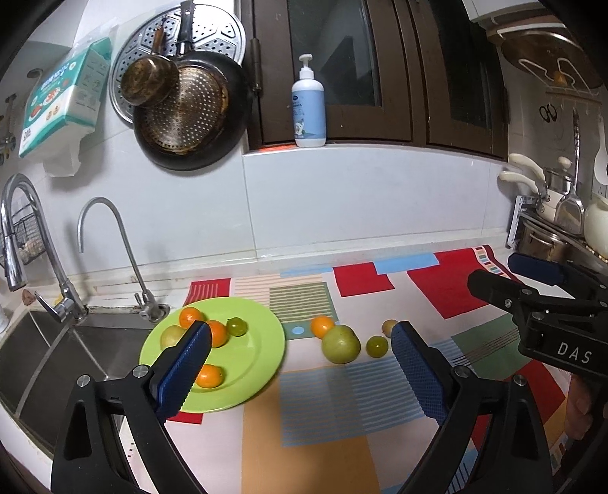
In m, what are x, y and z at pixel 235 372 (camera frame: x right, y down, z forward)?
(-0.085, 0.147, 0.266)

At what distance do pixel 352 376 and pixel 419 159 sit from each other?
0.420 metres

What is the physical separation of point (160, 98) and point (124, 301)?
0.438 m

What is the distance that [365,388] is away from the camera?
237mm

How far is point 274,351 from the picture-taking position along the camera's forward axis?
284 millimetres

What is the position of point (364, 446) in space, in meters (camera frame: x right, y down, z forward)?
(0.063, 0.189, 0.172)

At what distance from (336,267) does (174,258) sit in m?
0.342

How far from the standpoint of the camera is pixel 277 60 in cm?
34.7

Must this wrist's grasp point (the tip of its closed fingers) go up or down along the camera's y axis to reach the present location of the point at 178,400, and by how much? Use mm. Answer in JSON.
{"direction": "down", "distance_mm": 20}

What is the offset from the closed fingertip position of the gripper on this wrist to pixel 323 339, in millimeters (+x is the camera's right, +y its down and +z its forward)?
(28, 66, 145)

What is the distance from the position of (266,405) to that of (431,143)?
0.613 meters

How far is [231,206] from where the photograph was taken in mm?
417

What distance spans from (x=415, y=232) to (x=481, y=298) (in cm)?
40.4

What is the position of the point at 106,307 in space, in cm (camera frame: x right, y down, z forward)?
(-47.0, 12.0, 40.9)

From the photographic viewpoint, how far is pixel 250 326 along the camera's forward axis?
1.115 feet

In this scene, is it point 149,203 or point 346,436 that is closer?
point 346,436

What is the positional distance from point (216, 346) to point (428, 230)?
0.492m

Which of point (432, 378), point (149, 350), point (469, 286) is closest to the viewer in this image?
point (432, 378)

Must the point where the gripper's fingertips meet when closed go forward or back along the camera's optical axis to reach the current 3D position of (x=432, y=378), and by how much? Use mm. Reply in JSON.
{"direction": "back", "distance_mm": 64}

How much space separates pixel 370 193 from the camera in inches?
17.04

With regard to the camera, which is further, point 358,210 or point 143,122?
point 358,210

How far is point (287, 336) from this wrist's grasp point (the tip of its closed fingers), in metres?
0.213

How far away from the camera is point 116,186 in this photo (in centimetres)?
35.8

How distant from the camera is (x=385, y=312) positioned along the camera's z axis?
1.169 feet

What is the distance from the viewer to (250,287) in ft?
1.440

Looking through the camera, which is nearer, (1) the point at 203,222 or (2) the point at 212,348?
(2) the point at 212,348

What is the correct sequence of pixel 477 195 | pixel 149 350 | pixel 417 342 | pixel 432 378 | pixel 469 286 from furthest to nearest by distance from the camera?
pixel 477 195 > pixel 149 350 > pixel 469 286 > pixel 417 342 > pixel 432 378
